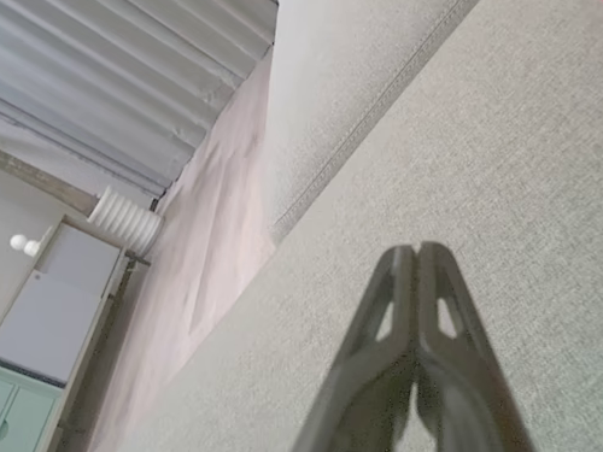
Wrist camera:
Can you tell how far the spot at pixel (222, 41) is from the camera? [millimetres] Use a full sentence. From the lens, the spot at pixel (222, 41) is about 3748mm away.
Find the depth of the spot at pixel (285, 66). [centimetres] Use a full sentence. The estimated depth of the spot at pixel (285, 66) from the camera is 91.6cm.
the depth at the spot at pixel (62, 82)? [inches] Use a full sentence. Along the camera's viewing axis, the spot at pixel (62, 82) is 153.6in out.
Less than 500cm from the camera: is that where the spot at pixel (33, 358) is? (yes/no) Yes
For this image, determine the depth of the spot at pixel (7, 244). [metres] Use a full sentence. The camera is separated from the spot at pixel (7, 244) by 3.282m.
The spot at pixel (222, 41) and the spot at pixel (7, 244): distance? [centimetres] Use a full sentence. The real-world distance between the spot at pixel (222, 41) and the spot at pixel (7, 244) is approximately 163.2cm.
